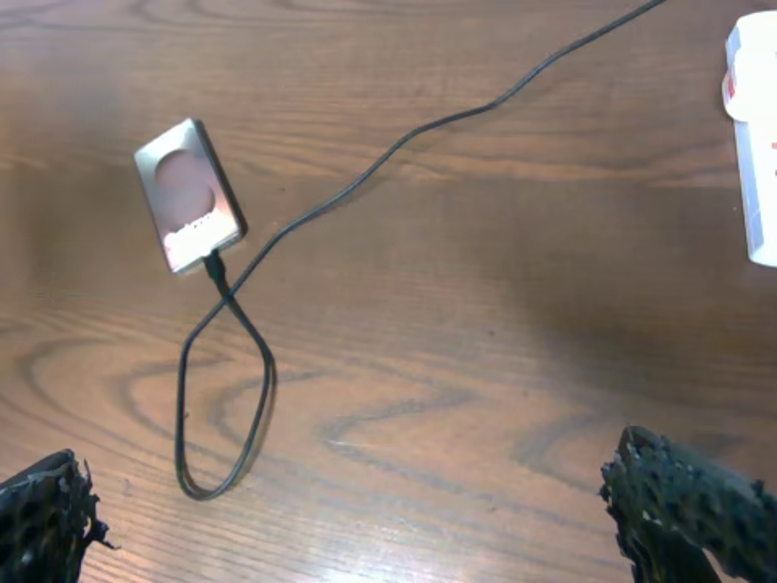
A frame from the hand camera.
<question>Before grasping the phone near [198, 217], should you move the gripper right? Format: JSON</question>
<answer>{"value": false}</answer>
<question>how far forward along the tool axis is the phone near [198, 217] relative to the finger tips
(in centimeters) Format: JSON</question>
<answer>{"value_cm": 40.3}</answer>
